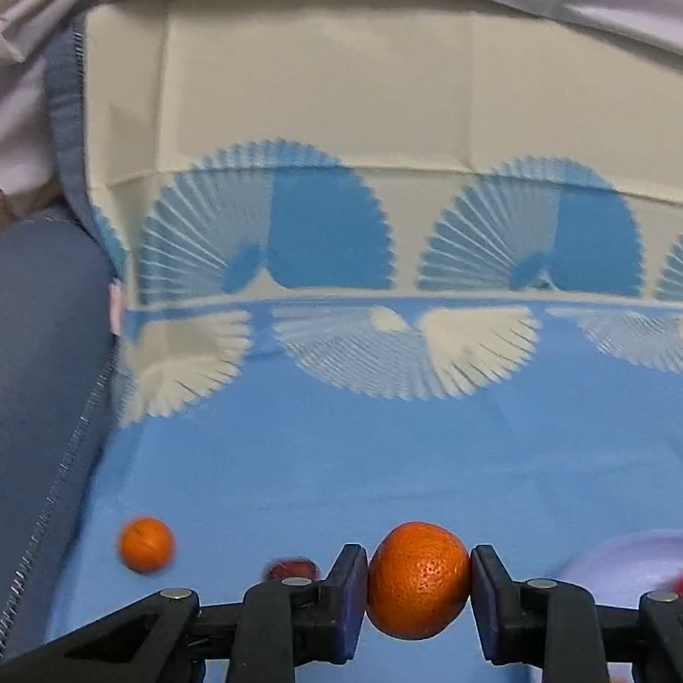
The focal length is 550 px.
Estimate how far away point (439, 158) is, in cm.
52.7
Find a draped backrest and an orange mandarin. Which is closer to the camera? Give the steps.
Draped backrest: at (513, 187), depth ~ 55.4 cm
Orange mandarin: at (418, 578), depth ~ 14.6 cm
Compare the depths: 14.6 < 55.4
Answer: orange mandarin
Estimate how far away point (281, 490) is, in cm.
40.6
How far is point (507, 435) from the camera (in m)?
0.46
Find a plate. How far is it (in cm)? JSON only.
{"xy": [631, 559], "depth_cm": 34.0}
